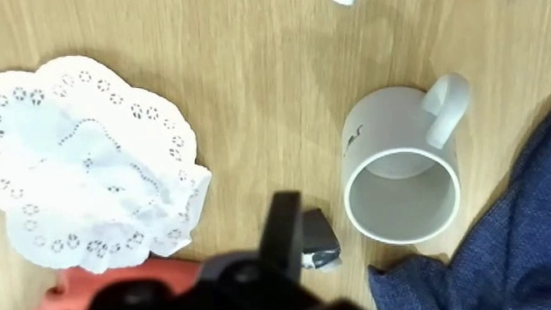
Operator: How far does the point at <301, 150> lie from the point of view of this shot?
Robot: 0.554 m
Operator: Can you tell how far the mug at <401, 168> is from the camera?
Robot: 0.540 m
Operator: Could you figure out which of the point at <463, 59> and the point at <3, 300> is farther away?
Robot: the point at <3, 300>
